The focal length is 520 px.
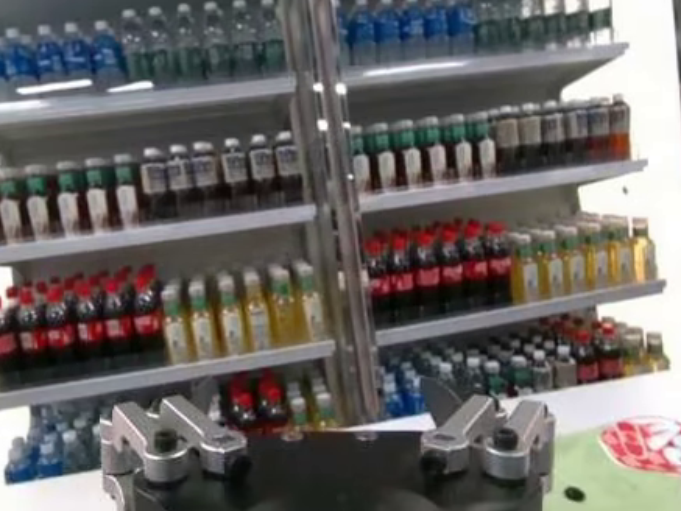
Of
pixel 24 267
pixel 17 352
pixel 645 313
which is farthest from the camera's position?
pixel 645 313

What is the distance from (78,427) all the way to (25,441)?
0.146 m

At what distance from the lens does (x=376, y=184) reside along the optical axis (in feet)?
4.669

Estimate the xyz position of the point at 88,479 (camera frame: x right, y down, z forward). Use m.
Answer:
(-0.292, 0.258, 0.561)

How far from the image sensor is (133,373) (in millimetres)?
1235

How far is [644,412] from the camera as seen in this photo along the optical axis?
2.007 feet

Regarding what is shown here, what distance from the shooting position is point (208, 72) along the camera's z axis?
1.329 m

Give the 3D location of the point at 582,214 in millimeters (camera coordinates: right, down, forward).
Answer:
(797, -137, 1803)

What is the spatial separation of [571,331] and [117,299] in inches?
52.28

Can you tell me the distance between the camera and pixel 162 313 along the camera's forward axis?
1.280 meters

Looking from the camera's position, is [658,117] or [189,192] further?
[658,117]

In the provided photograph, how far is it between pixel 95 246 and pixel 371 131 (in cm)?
78.3

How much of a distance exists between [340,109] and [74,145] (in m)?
0.851

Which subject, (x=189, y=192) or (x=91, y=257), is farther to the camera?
(x=91, y=257)

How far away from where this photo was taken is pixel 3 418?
160.8 cm

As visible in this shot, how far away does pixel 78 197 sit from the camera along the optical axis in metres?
1.233

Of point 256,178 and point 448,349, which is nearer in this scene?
point 256,178

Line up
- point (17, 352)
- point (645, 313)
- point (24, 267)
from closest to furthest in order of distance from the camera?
1. point (17, 352)
2. point (24, 267)
3. point (645, 313)

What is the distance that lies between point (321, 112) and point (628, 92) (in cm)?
152.7

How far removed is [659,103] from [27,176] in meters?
2.321

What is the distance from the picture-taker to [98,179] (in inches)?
48.81

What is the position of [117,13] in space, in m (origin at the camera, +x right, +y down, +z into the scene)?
(-0.677, -0.734, 1.494)

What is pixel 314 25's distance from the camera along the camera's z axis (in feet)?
3.983
